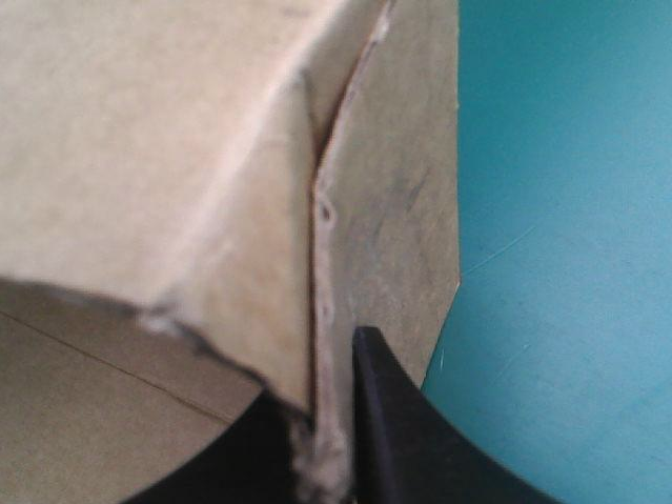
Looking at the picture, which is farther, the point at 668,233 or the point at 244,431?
the point at 668,233

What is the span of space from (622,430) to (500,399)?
4.5 centimetres

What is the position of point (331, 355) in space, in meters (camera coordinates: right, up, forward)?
(-0.001, -0.019, 0.095)

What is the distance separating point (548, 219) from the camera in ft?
0.790

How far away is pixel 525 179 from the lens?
0.251m

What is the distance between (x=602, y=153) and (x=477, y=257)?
0.249 feet

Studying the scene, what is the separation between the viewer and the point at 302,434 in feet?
0.255

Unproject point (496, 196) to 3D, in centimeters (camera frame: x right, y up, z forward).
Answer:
(7.8, 2.7, 25.3)

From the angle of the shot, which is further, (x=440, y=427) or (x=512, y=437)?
(x=512, y=437)

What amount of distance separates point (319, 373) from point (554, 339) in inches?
6.31

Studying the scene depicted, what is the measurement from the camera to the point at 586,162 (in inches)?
9.64

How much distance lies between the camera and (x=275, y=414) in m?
0.084

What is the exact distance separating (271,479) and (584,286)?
0.647ft

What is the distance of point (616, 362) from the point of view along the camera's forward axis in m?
0.212

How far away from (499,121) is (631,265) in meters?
0.095

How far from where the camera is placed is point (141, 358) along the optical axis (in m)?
0.266

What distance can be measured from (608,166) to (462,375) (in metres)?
0.117

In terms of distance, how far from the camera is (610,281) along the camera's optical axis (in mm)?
223

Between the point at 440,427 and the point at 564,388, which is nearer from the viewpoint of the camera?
the point at 440,427

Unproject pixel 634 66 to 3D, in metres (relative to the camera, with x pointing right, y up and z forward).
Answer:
(0.147, 0.091, 0.255)

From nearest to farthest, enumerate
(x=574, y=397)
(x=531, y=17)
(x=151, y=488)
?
(x=151, y=488) → (x=574, y=397) → (x=531, y=17)

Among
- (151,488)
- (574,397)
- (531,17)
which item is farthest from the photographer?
(531,17)

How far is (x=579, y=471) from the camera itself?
20.3 cm
